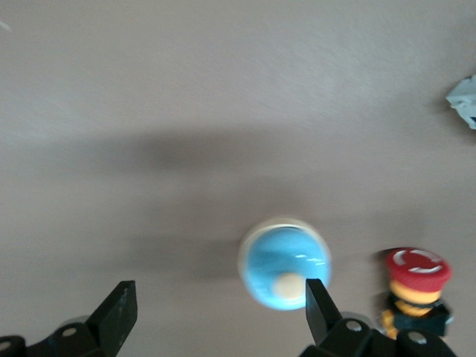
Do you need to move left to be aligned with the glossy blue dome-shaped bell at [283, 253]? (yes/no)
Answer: No
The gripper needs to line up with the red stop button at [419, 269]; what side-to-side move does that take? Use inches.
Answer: Right 5.1 inches
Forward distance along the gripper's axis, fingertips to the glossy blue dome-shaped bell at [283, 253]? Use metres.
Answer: About 0.020 metres
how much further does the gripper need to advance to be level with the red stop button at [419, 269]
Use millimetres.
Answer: About 24 millimetres
